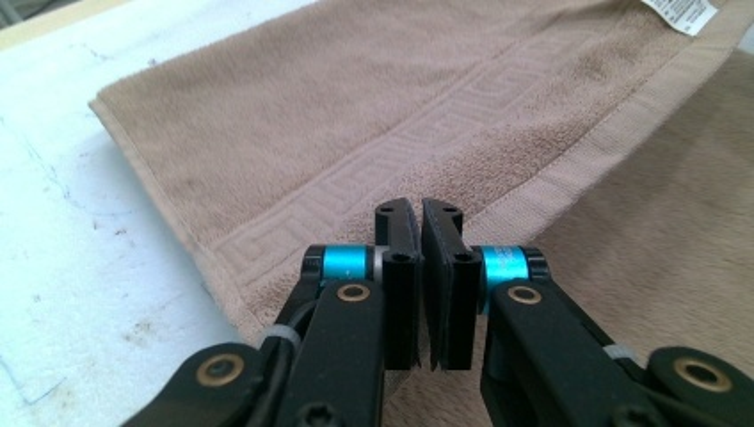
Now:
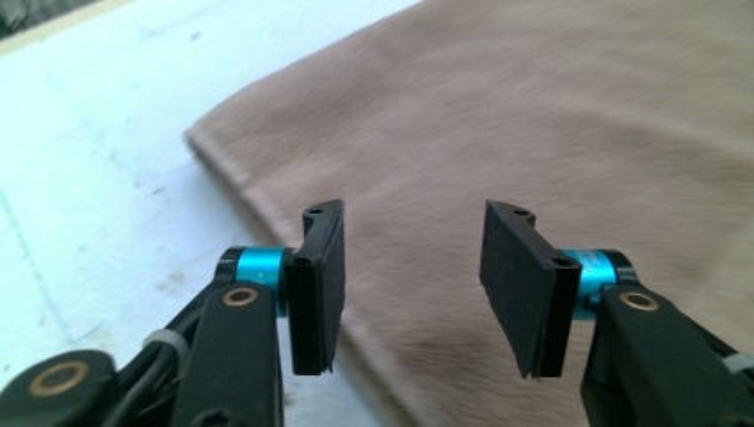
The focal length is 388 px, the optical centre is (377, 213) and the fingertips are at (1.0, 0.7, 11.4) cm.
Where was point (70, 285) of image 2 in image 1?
[24, 340]
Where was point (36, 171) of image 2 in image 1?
out of view
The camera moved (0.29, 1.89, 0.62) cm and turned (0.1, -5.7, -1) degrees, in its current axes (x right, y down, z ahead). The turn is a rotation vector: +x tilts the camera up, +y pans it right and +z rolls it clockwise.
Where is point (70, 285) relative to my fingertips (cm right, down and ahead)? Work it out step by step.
Same point in image 1: (24, 340)
Lens distortion: small
Corrected for the turn = (24, 340) rotated by (-0.1, 5.7, 1) degrees = (87, 325)
Disparity in y = 325 - 285 = 40 px
Pixels from centre = 325 - 213 = 112 px
Depth = (focal length * move down - pixels from centre * move ahead) / disparity = (388 * 1.89 - 112 * 0.62) / 40 = (733.32 - 69.44) / 40 = 663.88 / 40 = 16.6 cm
Right of the camera ≈ -13.3 cm
Down from the camera ≈ 3.1 cm
Offset = (right, down, depth) - fingertips = (-13.3, 3.1, 16.6) - (1.0, 0.7, 11.4) = (-14.3, 2.4, 5.2) cm
Between the fingers? no
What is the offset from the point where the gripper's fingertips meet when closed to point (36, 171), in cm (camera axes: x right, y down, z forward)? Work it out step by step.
Same point in image 1: out of view, so can't triangulate
Depth ≈ 20.7 cm
Right of the camera ≈ -18.4 cm
Down from the camera ≈ -2.3 cm
Offset = (right, down, depth) - fingertips = (-18.4, -2.3, 20.7) - (1.0, 0.7, 11.4) = (-19.4, -3.0, 9.3) cm
Between the fingers? no
